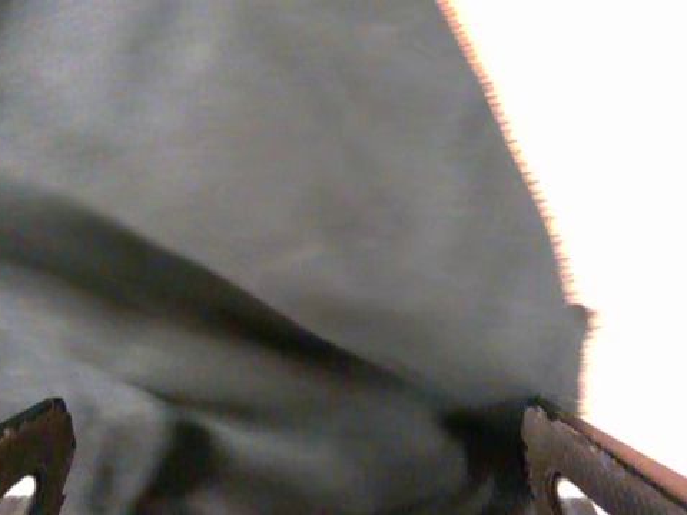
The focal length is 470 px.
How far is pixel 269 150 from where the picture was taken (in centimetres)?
12.8

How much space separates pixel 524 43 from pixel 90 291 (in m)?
0.144

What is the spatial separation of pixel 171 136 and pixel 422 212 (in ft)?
0.242

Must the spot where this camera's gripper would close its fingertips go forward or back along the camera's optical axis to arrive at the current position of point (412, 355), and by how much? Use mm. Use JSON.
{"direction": "forward", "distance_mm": 32}

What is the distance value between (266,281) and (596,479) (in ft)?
0.275

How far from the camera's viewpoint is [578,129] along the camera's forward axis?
13.6 cm

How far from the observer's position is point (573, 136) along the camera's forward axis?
13.6 cm

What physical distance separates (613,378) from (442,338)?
2.09 inches

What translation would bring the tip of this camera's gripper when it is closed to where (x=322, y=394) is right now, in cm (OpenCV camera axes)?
(0.4, 0.4, 3.6)

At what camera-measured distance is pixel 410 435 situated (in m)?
0.130

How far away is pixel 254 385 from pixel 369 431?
0.035m

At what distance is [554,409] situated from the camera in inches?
3.52

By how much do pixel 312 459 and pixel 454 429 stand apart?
0.040 m

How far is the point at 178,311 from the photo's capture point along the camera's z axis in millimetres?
130

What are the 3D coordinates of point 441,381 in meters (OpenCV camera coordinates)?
(0.026, 0.033, 0.128)

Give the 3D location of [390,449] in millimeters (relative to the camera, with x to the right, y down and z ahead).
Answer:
(13, 54, 130)

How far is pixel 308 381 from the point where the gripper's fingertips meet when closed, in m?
0.036

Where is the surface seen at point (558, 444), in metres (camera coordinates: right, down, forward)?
(0.038, 0.033, 0.085)

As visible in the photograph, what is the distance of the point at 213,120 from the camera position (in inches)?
5.02

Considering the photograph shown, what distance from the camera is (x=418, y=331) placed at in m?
0.126

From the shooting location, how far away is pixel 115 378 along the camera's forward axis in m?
0.133

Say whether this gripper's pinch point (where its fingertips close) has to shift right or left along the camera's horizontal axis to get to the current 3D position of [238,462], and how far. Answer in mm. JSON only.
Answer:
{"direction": "left", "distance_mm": 21}
